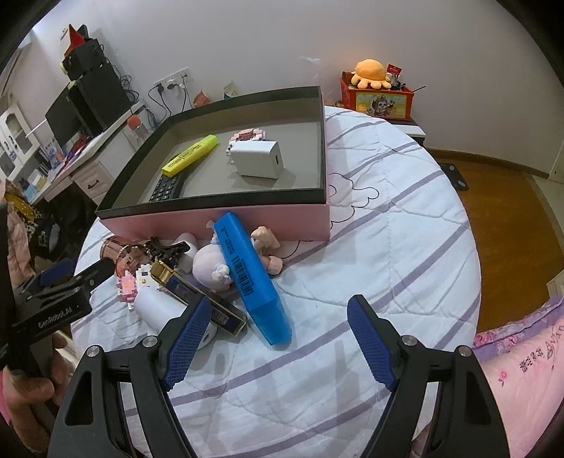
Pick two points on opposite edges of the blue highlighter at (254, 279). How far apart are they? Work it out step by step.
Physical span ≈ 2.6 cm
Opposite edges: (236, 288), (268, 274)
Span in pixels = √((268 - 236)² + (288 - 274)²) = 35 px
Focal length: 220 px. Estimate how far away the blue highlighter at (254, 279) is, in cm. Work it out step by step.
Depth = focal length · physical span / span in pixels = 220 · 2.6 / 35 = 16.3 cm
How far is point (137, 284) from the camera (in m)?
0.168
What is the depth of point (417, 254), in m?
0.159
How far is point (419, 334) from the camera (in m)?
0.125
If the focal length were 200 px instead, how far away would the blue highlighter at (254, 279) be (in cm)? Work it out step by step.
Depth = focal length · physical span / span in pixels = 200 · 2.6 / 35 = 14.9 cm
